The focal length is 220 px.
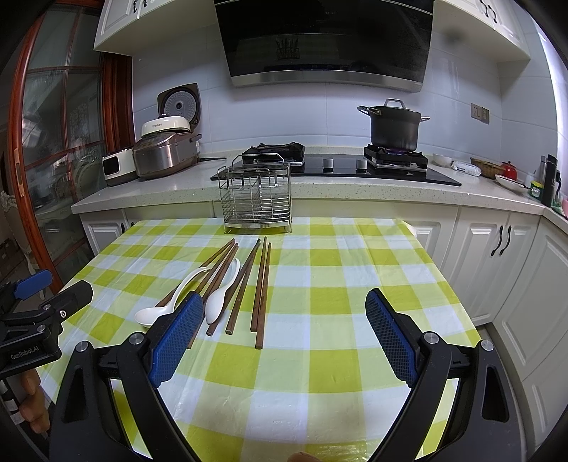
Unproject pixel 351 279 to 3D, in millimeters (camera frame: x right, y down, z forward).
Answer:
(107, 73, 340)

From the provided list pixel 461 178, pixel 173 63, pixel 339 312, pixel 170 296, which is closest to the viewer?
pixel 339 312

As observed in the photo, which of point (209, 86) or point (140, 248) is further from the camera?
point (209, 86)

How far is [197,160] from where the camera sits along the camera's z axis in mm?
965

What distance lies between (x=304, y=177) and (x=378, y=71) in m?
0.688

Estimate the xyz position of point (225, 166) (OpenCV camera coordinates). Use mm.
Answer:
(-243, -277, 830)

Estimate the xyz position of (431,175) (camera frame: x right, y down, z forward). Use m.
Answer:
(0.508, -0.208, 0.617)

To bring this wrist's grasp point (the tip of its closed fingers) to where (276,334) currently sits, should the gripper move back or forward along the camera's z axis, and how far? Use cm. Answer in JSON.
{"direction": "forward", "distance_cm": 12.4}

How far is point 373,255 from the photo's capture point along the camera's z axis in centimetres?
39.8

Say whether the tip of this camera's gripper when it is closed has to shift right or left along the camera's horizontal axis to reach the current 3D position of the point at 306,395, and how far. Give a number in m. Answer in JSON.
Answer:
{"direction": "right", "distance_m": 0.020}

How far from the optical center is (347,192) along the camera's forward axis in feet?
1.670

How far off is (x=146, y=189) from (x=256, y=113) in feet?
2.150

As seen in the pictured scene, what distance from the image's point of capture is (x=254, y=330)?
25.7 centimetres

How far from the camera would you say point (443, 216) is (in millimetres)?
527

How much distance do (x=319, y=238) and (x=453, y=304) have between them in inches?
11.92

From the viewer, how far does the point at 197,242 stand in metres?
0.477

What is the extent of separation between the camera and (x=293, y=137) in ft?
3.314

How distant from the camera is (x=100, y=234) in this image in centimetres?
70.3

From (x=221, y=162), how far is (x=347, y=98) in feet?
2.222

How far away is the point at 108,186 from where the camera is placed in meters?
0.849

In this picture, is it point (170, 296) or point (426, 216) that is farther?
point (426, 216)

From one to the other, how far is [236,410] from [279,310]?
0.498 ft

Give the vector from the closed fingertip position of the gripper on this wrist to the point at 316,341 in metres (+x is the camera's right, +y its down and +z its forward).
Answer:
(0.037, 0.092, 0.112)

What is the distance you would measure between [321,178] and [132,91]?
134.6 centimetres

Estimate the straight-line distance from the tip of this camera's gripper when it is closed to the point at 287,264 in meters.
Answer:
0.261

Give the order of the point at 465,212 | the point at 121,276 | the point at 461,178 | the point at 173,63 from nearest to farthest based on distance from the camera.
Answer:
the point at 121,276 < the point at 465,212 < the point at 461,178 < the point at 173,63

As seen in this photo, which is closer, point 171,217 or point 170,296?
point 170,296
